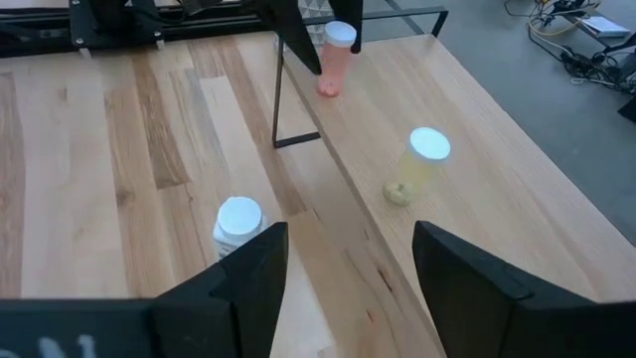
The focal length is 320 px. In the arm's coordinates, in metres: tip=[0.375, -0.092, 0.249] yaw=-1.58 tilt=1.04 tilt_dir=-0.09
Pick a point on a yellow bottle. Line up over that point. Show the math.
Yellow bottle: pixel (417, 164)
Where the gripper would land: below the picture
Offset right in the picture ≈ 0.058 m
Offset up in the picture ≈ 0.089 m
Picture right, in the arm's axes = (cos(yaw), sin(yaw)) = (cos(-1.58), sin(-1.58)) = (-0.009, -1.000)
Picture up, in the arm's axes = (-sin(yaw), cos(yaw)) = (1.000, -0.009)
Move = offset right × picture right + offset up × picture up = 0.058 × (-0.009, -1.000) + 0.089 × (1.000, -0.009) = (0.088, -0.059) m
Target = tip + move = (0.375, -0.092) + (0.088, -0.059) = (0.463, -0.151) m
Length of the move = √(0.088² + (-0.059)²) = 0.106 m
Lined up to begin with (within 0.02 m)? 0.106 ≥ 0.02, so no
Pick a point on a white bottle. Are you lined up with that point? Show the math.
White bottle: pixel (239, 224)
Where the gripper would land: below the picture
Offset right in the picture ≈ -0.065 m
Offset up in the picture ≈ 0.098 m
Picture right, in the arm's axes = (cos(yaw), sin(yaw)) = (cos(-1.58), sin(-1.58)) = (-0.009, -1.000)
Picture up, in the arm's axes = (-sin(yaw), cos(yaw)) = (1.000, -0.009)
Move = offset right × picture right + offset up × picture up = -0.065 × (-0.009, -1.000) + 0.098 × (1.000, -0.009) = (0.099, 0.064) m
Target = tip + move = (0.375, -0.092) + (0.099, 0.064) = (0.474, -0.028) m
Length of the move = √(0.099² + 0.064²) = 0.118 m
Lined up (within 0.02 m)? 0.118 ≥ 0.02, so no
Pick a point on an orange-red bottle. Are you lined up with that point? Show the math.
Orange-red bottle: pixel (337, 60)
Where the gripper would land: below the picture
Offset right in the picture ≈ 0.006 m
Offset up in the picture ≈ 0.201 m
Picture right, in the arm's axes = (cos(yaw), sin(yaw)) = (cos(-1.58), sin(-1.58)) = (-0.009, -1.000)
Picture up, in the arm's axes = (-sin(yaw), cos(yaw)) = (1.000, -0.009)
Move = offset right × picture right + offset up × picture up = 0.006 × (-0.009, -1.000) + 0.201 × (1.000, -0.009) = (0.201, -0.008) m
Target = tip + move = (0.375, -0.092) + (0.201, -0.008) = (0.576, -0.100) m
Length of the move = √(0.201² + (-0.008)²) = 0.201 m
Lined up (within 0.02 m)? 0.201 ≥ 0.02, so no
